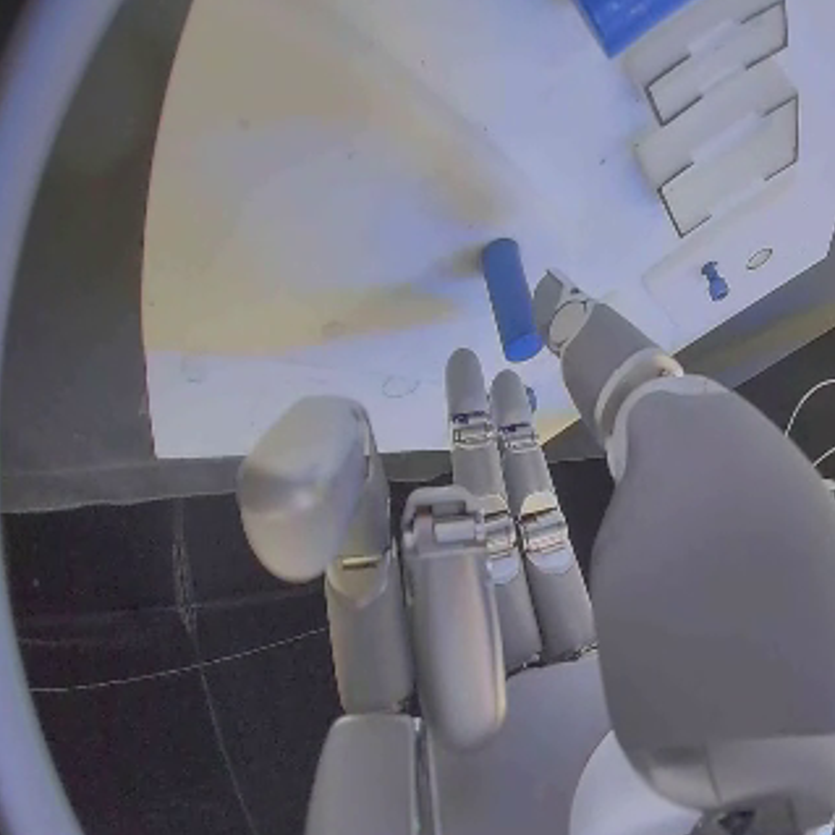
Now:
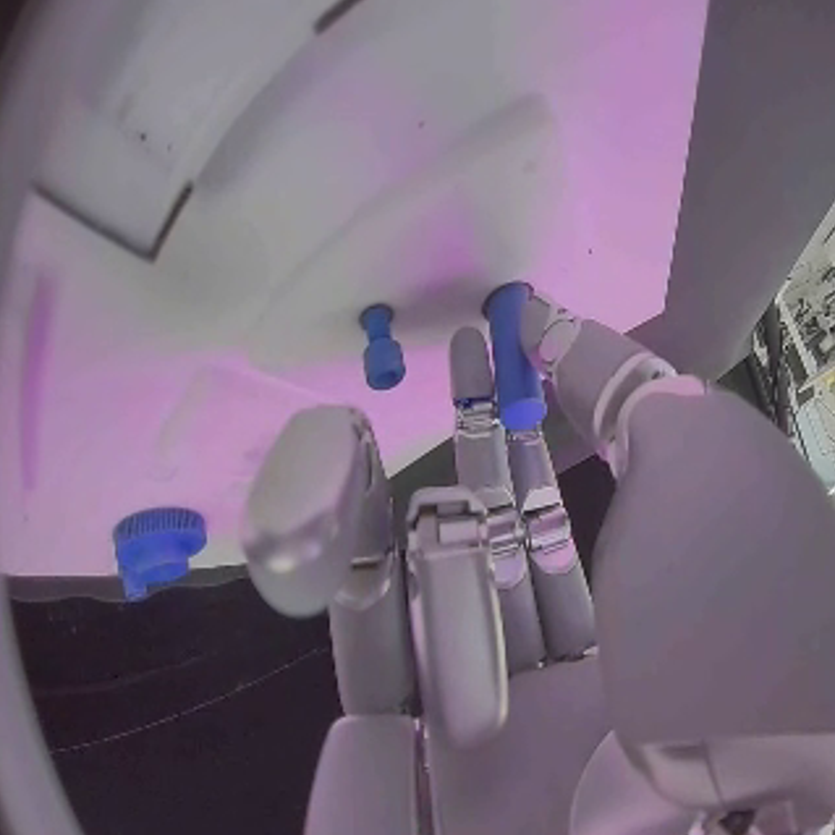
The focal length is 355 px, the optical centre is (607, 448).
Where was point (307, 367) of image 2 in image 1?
[662, 291]
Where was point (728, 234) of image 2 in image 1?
out of view
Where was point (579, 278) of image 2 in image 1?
[789, 243]
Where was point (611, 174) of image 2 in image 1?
[813, 193]
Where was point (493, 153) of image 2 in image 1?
[773, 194]
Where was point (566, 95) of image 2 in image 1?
[802, 169]
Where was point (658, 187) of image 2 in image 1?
[832, 193]
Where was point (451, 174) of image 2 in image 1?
[758, 204]
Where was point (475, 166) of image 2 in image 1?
[766, 200]
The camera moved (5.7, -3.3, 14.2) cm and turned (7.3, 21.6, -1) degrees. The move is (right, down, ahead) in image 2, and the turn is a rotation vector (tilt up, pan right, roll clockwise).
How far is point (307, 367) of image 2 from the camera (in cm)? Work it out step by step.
In image 1: (662, 291)
Lens distortion: too large to triangulate
Estimated depth ≈ 10.1 cm
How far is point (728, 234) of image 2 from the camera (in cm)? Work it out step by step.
In image 1: out of view, so can't triangulate
Estimated depth ≈ 19.2 cm
